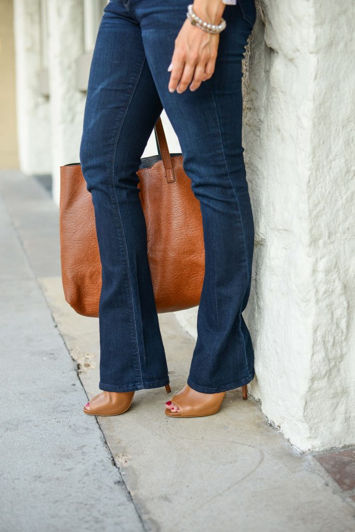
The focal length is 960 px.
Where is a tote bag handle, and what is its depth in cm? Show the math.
Position in the image: (163, 150)
Endpoints: (158, 118), (171, 182)
Span in pixels = sqrt((171 - 158)^2 + (182 - 118)^2) = 65 px
True span: about 15.5 cm
Depth = focal length * true span / span in pixels = 960 * 15.5 / 65 = 228.9 cm
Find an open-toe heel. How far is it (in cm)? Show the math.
Position in the image: (112, 402)
Endpoints: (82, 411), (170, 388)
Span in pixels = sqrt((170 - 82)^2 + (411 - 388)^2) = 91 px
True span: about 21.8 cm
Depth = focal length * true span / span in pixels = 960 * 21.8 / 91 = 230.0 cm
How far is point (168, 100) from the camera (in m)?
2.08
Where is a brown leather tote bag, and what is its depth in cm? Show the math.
Position in the image: (161, 235)
Endpoints: (61, 263), (200, 211)
Span in pixels = sqrt((200 - 61)^2 + (263 - 211)^2) = 148 px
True span: about 35.5 cm
Depth = focal length * true span / span in pixels = 960 * 35.5 / 148 = 230.3 cm
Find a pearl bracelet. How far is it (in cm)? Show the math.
Position in the image: (204, 23)
Endpoints: (186, 13), (222, 30)
Span in pixels = sqrt((222 - 186)^2 + (30 - 13)^2) = 40 px
True span: about 8.1 cm
Depth = focal length * true span / span in pixels = 960 * 8.1 / 40 = 194.4 cm
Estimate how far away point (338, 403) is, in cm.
214.5
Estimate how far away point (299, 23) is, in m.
2.00
